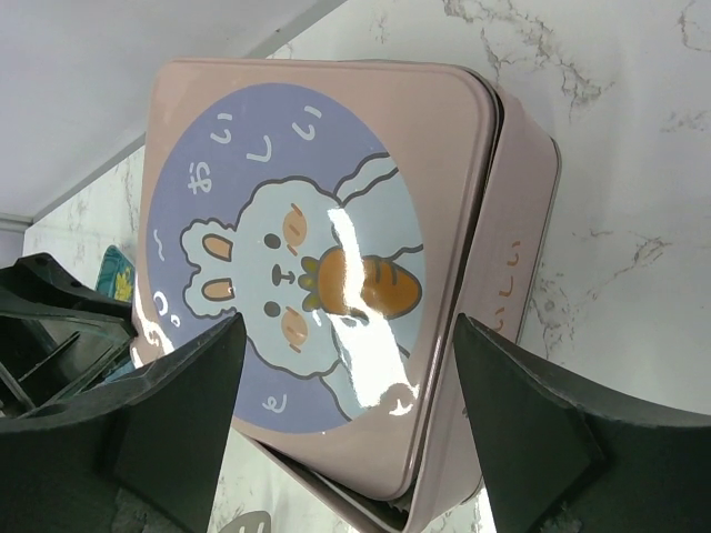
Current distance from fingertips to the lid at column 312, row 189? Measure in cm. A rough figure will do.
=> 6
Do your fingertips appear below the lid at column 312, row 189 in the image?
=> yes
